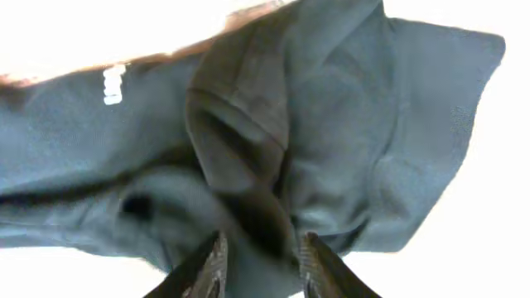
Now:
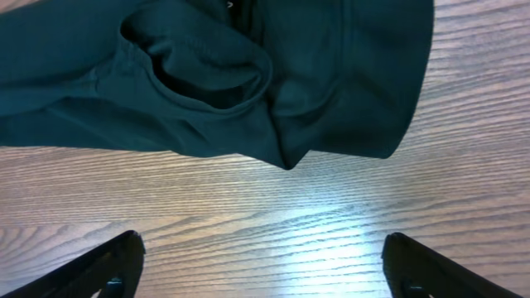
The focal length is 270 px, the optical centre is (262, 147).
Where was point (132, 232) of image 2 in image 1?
on the gripper
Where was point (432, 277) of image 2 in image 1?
on the gripper
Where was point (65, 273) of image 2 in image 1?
on the gripper
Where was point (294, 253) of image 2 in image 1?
out of view
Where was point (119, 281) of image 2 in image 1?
on the gripper
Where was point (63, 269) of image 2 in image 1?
on the gripper
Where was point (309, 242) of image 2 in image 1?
out of view
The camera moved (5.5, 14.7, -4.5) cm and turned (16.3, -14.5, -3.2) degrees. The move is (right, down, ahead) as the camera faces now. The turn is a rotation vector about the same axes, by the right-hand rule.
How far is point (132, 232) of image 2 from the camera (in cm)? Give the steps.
Match in image 1: it moves with the camera, so can't triangulate
Depth ≈ 8.9 cm
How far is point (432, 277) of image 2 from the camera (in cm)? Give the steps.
Match in image 1: it moves with the camera, so can't triangulate
Depth ≈ 6.9 cm
